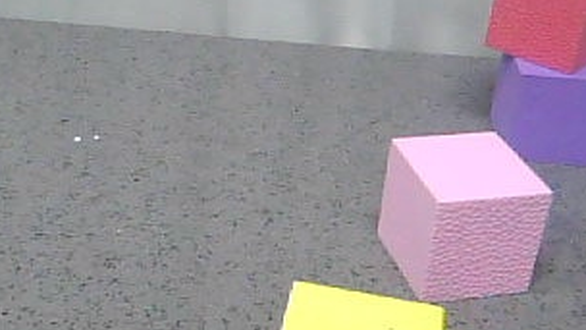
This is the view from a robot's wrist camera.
<question>How wide is the pink cube seen at (463, 215), so I know how far to open the claw? Tell me briefly.</question>
<answer>Just about 92 mm.</answer>
